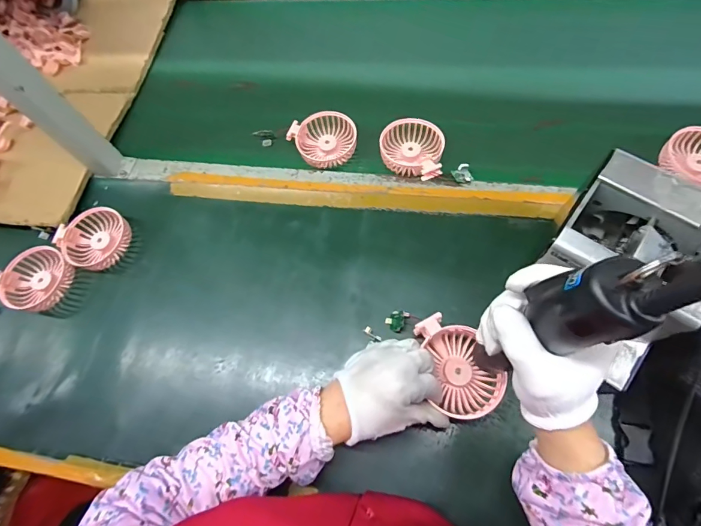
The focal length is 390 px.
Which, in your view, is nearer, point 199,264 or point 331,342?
point 331,342

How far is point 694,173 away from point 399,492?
20.65 inches

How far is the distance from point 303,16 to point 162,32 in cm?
28.4

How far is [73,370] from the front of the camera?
49.8cm

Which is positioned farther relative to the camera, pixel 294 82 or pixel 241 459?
pixel 294 82

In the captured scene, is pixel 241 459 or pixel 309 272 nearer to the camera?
pixel 241 459

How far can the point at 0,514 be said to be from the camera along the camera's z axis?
63.7 cm

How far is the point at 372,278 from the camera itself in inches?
19.85

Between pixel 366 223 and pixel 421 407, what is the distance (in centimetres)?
25.1

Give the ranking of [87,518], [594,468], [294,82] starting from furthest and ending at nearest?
[294,82]
[87,518]
[594,468]

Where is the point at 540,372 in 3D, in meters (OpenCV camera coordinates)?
(0.118, 0.067, 0.247)

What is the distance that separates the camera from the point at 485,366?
1.148ft

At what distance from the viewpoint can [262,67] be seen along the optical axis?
70.0cm

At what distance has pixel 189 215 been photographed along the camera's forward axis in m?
0.565

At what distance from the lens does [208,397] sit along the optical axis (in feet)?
1.567

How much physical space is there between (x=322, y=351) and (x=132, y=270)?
302 mm

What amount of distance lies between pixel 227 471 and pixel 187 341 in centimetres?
18.7

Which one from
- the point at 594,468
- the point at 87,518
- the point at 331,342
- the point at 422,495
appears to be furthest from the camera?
the point at 331,342

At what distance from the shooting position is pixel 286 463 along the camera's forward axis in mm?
366

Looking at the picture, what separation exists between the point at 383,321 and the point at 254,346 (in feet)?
0.542

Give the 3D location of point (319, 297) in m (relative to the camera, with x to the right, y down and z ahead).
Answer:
(-0.041, 0.044, 0.508)

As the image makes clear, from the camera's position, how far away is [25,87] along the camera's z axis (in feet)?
1.487

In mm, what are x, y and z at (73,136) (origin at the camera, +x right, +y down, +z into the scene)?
(-399, -182, 545)
